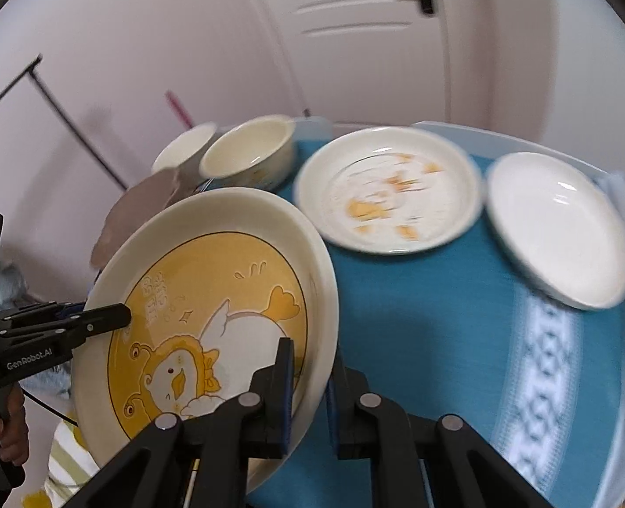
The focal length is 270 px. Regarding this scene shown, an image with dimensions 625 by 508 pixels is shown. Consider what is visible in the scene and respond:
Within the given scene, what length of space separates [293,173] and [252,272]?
14.8 cm

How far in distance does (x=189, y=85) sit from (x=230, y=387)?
883 millimetres

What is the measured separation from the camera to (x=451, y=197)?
20.1 centimetres

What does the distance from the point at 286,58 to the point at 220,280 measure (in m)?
1.163

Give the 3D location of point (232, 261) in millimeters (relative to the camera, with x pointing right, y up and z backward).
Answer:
(-53, -4, -171)

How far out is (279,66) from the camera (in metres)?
0.985

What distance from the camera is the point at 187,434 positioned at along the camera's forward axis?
0.061m

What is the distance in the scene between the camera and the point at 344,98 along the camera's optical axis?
105.0 cm

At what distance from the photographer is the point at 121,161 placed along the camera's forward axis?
0.557 meters

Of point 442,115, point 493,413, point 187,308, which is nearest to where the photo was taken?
point 493,413

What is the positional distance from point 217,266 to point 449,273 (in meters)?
0.162

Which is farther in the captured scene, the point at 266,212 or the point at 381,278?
the point at 381,278

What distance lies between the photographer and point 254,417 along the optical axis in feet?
0.226

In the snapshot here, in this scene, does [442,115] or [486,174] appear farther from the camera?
[442,115]

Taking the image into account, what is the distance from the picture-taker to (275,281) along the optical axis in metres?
0.154

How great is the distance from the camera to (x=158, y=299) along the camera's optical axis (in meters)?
0.177

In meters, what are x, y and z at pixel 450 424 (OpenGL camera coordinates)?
(0.041, -0.049, -0.060)

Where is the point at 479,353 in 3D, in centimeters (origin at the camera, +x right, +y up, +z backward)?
(10.8, -6.1, -14.0)

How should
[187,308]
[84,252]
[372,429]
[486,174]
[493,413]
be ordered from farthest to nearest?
[84,252] → [486,174] → [187,308] → [493,413] → [372,429]

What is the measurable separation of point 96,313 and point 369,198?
0.784 feet

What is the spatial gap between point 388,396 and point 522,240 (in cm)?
16.1

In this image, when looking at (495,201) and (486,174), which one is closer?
(495,201)

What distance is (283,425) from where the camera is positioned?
0.220 feet
